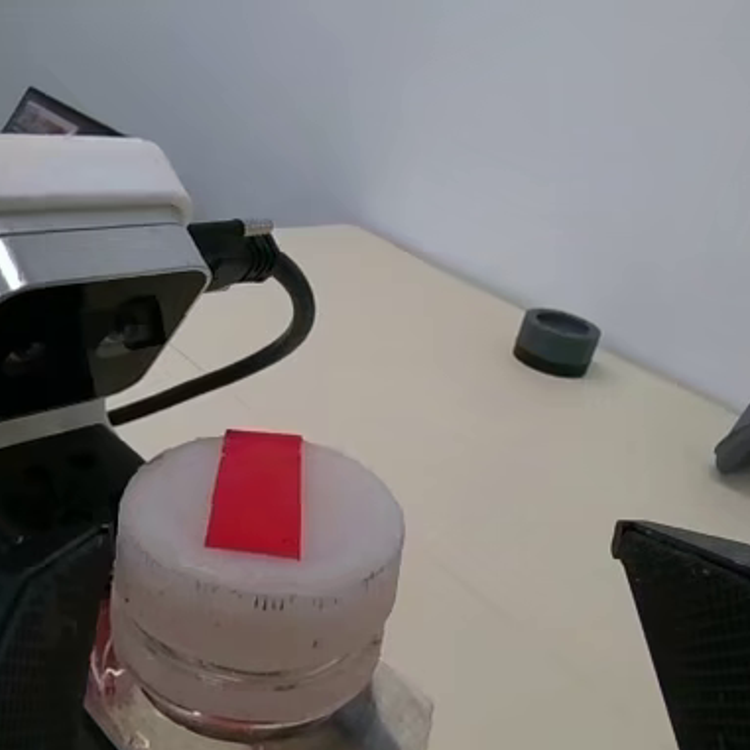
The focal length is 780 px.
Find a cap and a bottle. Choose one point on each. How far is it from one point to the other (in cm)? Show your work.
Cap: pixel (233, 634), depth ≈ 9.9 cm
Bottle: pixel (243, 687), depth ≈ 10.4 cm
Difference across the image ≈ 0.8 cm
Depth difference = 10.4 - 9.9 = 0.5 cm
Total distance = sqrt(difference across the image^2 + depth difference^2) = sqrt(0.8^2 + 0.5^2) = 0.9 cm
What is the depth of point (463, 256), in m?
0.850
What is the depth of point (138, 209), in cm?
13.3
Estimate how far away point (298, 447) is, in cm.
12.3
